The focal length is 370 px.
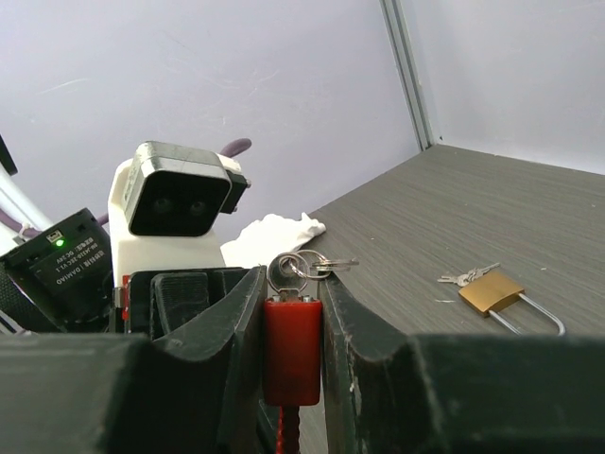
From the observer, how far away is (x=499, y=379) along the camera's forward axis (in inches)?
1.26

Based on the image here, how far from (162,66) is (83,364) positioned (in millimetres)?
785

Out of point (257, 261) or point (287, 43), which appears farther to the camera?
point (287, 43)

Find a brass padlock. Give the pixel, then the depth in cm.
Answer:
(490, 290), 43.7 cm

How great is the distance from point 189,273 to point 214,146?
66.6 centimetres

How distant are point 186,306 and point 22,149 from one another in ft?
2.343

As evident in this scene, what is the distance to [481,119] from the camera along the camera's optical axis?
75.4cm

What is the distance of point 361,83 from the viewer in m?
0.851

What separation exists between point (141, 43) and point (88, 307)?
0.627 meters

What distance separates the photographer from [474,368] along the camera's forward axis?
3.3cm

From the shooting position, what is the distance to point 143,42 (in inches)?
26.80

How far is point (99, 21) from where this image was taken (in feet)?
2.126

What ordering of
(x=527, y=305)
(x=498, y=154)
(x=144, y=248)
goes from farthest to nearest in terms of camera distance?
(x=498, y=154) > (x=527, y=305) > (x=144, y=248)

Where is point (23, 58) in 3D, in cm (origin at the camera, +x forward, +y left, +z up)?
(63.1, 47.1, 29.7)

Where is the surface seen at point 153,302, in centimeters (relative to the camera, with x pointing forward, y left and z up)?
(15.8, 6.2, -3.0)

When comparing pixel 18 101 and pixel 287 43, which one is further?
pixel 287 43

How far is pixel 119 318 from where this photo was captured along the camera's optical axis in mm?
164

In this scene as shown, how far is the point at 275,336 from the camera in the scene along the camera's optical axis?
4.37 inches
